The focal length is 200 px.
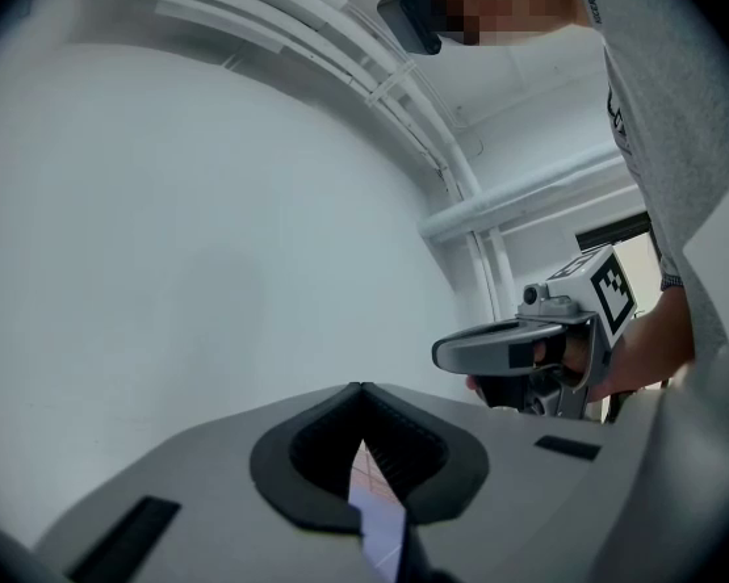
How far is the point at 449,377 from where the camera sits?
129.2 cm

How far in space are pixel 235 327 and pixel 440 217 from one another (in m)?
1.438

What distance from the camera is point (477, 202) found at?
1.136m

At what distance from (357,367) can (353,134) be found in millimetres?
1431

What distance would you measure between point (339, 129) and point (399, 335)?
1305mm

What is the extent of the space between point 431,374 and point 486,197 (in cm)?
116.9

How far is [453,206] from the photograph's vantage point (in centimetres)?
129.3

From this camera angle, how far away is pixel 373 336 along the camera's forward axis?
2.825 feet

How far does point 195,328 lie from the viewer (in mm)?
398

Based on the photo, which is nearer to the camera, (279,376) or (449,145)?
(279,376)

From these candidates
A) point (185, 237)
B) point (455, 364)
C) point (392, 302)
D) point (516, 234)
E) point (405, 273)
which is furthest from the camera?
point (516, 234)

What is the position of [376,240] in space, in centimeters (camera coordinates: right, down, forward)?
(6.4, -27.0, 103.4)

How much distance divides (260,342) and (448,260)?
5.392ft

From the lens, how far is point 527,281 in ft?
4.067

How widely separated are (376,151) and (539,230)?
1373mm

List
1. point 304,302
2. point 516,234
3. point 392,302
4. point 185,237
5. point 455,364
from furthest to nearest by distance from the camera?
point 516,234 > point 392,302 > point 304,302 > point 185,237 > point 455,364

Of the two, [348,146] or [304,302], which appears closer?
[304,302]

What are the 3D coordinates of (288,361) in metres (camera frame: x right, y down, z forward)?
(-0.232, 0.217, 0.567)

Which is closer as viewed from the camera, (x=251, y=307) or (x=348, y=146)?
(x=251, y=307)

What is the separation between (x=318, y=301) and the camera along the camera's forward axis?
699mm

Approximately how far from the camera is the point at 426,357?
1.124m

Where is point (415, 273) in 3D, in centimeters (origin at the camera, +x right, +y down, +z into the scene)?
(33.0, -11.4, 125.3)

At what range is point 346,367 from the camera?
2.368 feet
